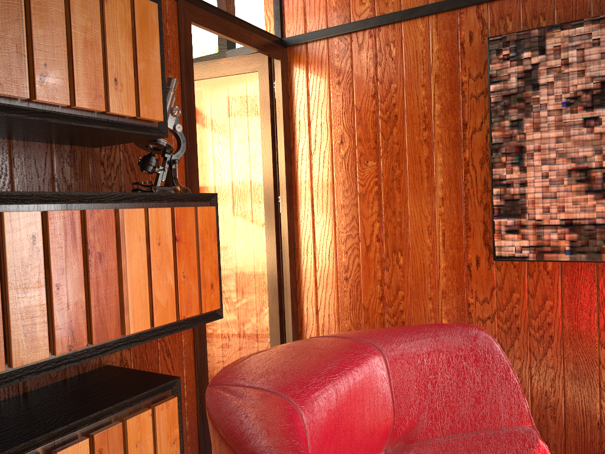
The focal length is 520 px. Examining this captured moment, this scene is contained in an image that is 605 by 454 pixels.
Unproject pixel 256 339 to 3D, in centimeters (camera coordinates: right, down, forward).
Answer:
(-23, 56, 263)

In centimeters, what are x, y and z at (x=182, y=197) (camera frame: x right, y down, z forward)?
(-34, -8, 149)

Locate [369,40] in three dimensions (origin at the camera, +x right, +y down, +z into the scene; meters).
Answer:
(0.30, -0.83, 2.33)

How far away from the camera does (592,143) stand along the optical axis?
1872 mm

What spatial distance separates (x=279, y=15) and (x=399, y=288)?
1.42 metres

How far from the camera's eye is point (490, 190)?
211 centimetres

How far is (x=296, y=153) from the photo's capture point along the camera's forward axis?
8.36 ft

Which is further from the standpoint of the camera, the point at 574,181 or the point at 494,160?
the point at 494,160

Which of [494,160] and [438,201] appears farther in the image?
[438,201]

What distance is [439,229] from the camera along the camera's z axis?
222 centimetres

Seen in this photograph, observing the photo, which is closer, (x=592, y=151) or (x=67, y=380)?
(x=67, y=380)

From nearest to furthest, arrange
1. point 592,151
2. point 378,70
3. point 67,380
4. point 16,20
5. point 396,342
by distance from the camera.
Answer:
point 396,342 < point 16,20 < point 67,380 < point 592,151 < point 378,70

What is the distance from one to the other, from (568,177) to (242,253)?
150 cm

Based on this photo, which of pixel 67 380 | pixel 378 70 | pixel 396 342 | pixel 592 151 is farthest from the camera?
pixel 378 70

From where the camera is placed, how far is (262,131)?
2559 mm

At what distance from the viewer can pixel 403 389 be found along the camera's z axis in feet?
2.45

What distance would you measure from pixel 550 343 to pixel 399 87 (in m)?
1.21

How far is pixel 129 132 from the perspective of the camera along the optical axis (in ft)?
4.34

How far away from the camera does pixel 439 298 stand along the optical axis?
2.23m

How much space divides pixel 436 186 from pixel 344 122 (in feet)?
1.71

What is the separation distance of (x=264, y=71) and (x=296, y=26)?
0.26 metres

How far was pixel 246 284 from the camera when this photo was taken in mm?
2639

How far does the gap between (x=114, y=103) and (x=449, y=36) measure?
1.47 metres
